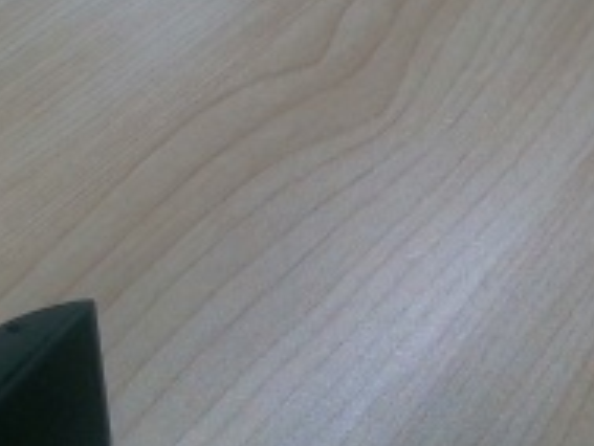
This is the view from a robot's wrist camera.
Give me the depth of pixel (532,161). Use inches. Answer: Its depth is about 6.5 inches.
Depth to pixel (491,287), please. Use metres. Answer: 0.148 metres.
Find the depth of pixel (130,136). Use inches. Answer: It's roughly 7.1 inches from the lens.
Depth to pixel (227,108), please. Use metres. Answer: Estimated at 0.183 metres.
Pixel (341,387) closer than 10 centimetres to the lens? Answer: no
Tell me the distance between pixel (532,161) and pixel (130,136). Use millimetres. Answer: 101 millimetres or so.
